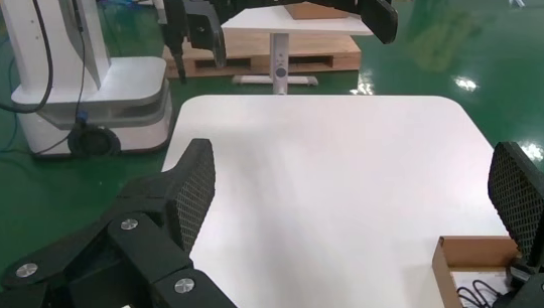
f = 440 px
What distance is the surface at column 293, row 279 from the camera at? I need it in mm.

Its depth is about 553 mm.

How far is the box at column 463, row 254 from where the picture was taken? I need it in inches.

I'd say 21.1 in.

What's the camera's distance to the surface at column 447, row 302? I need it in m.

Approximately 0.498 m.

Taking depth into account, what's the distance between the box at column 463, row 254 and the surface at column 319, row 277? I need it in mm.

My estimate is 184 mm.

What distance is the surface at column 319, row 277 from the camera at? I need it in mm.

I'd say 553 mm.

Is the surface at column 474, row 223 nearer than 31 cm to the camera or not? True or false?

False.

